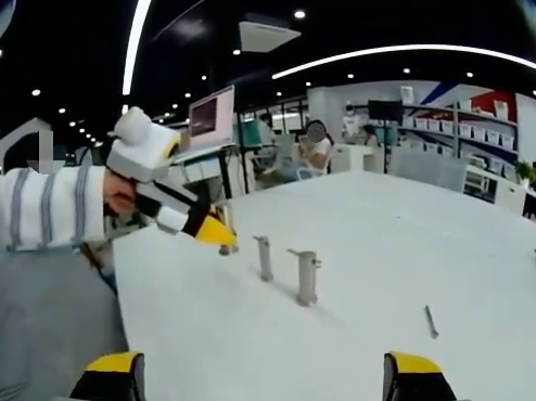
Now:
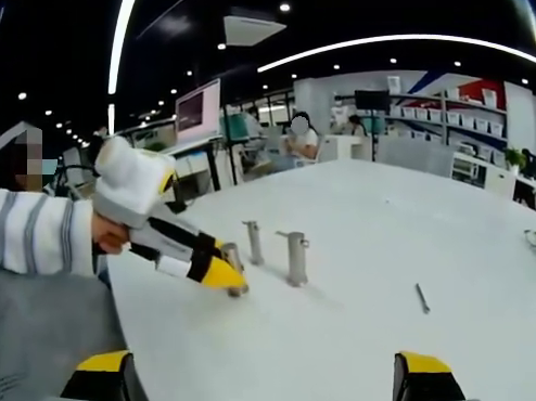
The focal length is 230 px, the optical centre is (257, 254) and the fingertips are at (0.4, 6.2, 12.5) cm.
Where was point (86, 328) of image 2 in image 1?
[90, 335]
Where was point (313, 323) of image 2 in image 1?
[320, 344]
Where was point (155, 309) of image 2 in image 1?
[161, 318]
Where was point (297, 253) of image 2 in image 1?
[308, 272]
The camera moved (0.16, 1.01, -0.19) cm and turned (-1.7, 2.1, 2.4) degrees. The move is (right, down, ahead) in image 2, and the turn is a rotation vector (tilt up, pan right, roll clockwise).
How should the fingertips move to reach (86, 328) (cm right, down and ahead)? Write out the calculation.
In image 1: (90, 335)
Lens distortion: too large to triangulate
Depth ~ 21.6 cm
Right of the camera ~ -21.4 cm
Down from the camera ~ 9.4 cm
From the fingertips = (right, down, depth) - fingertips = (-21.4, 9.4, 21.6) - (0.4, 6.2, 12.5) = (-21.8, 3.2, 9.1) cm
If I closed now, would that point be between the fingertips? no
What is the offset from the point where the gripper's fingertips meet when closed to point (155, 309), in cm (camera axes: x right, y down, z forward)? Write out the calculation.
In image 1: (161, 318)
Lens distortion: too large to triangulate
Depth ~ 26.3 cm
Right of the camera ~ -12.8 cm
Down from the camera ~ 7.0 cm
From the fingertips = (right, down, depth) - fingertips = (-12.8, 7.0, 26.3) - (0.4, 6.2, 12.5) = (-13.2, 0.8, 13.8) cm
If I closed now, would that point be between the fingertips? no
